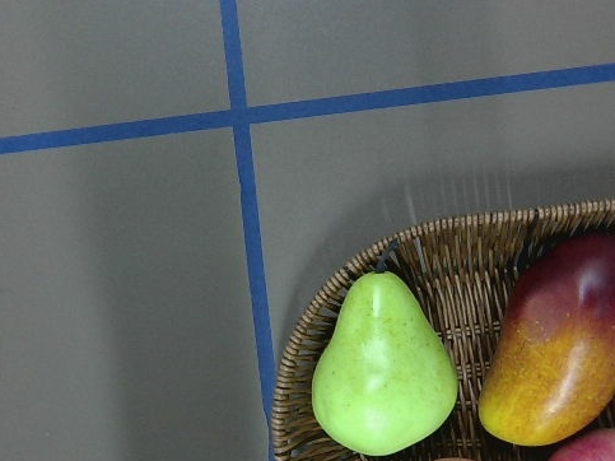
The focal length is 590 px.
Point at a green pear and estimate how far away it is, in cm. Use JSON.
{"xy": [383, 381], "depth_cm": 28.6}
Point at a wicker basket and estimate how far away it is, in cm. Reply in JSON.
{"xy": [460, 264], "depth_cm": 33.7}
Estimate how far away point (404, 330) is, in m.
0.294
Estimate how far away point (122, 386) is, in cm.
37.0
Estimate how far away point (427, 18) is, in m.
0.348
